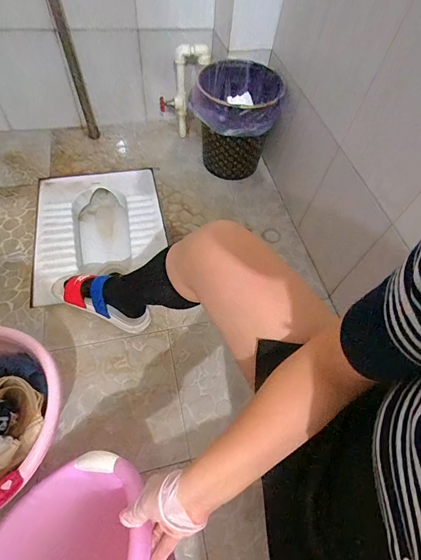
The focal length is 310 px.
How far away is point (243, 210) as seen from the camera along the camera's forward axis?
100.3 centimetres

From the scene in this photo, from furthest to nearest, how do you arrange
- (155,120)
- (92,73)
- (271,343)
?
1. (155,120)
2. (92,73)
3. (271,343)

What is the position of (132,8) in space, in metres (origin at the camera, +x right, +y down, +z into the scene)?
(-0.226, -0.789, 0.901)

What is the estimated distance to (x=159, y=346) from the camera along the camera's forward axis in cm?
76.4

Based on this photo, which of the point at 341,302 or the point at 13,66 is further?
the point at 13,66

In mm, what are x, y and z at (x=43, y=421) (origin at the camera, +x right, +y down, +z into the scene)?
(-294, 250, 548)

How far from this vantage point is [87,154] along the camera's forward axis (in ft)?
3.551

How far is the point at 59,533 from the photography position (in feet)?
1.648

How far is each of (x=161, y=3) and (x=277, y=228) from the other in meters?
0.945

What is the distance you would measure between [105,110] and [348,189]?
900mm

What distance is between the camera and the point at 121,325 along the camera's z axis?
75.7 cm

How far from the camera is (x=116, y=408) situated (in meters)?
0.686

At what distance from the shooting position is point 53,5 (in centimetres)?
87.1

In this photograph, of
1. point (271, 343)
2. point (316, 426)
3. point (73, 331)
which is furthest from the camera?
point (73, 331)

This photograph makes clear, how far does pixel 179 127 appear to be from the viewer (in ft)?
3.745

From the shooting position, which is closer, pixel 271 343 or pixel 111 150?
pixel 271 343

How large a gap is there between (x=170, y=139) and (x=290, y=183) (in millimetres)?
470

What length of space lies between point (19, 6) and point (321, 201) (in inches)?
39.30

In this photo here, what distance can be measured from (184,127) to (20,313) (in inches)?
32.80

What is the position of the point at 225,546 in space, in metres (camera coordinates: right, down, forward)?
(0.027, 0.492, 0.572)

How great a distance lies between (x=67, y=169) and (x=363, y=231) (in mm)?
944

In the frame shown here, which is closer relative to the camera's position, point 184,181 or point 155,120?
point 184,181

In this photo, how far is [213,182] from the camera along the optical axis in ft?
3.407
